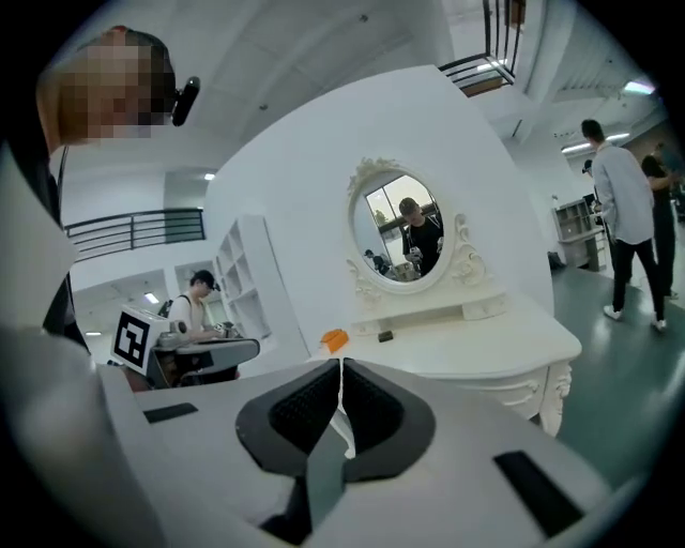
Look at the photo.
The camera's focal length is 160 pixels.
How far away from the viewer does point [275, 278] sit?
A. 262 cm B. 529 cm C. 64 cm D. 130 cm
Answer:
D.
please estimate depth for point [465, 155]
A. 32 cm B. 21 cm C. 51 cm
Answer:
C.
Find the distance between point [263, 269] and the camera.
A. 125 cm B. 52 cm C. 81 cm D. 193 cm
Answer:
A.
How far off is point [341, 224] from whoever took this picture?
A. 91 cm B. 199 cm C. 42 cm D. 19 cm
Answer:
A.
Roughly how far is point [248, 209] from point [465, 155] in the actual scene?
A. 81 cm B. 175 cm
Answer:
B.
